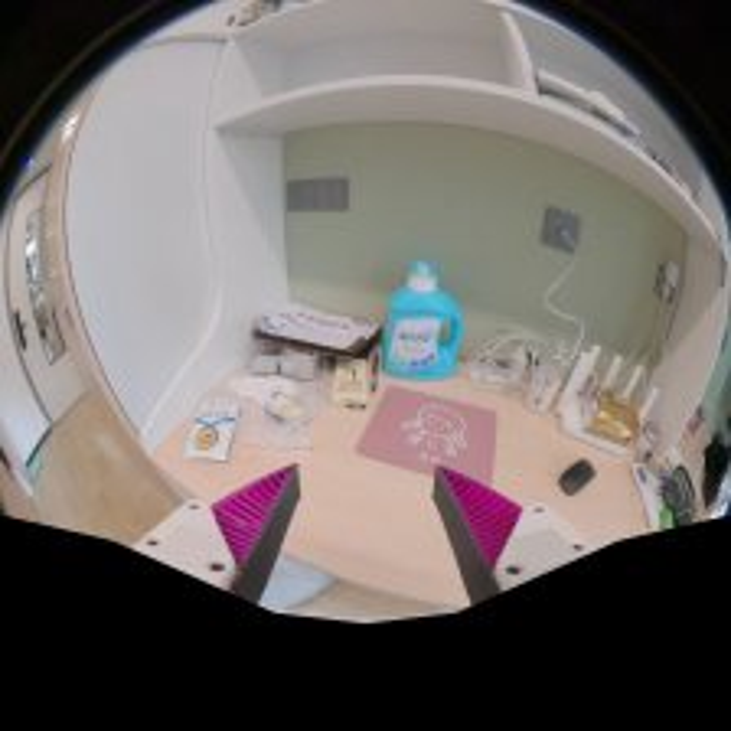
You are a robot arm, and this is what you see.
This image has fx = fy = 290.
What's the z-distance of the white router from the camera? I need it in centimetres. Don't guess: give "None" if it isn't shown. 51.7 cm.
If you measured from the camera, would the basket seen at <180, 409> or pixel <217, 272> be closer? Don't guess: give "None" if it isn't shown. None
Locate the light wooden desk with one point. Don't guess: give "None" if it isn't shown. <344, 491>
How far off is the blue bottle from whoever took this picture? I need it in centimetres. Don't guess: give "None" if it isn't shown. 59.6 cm.
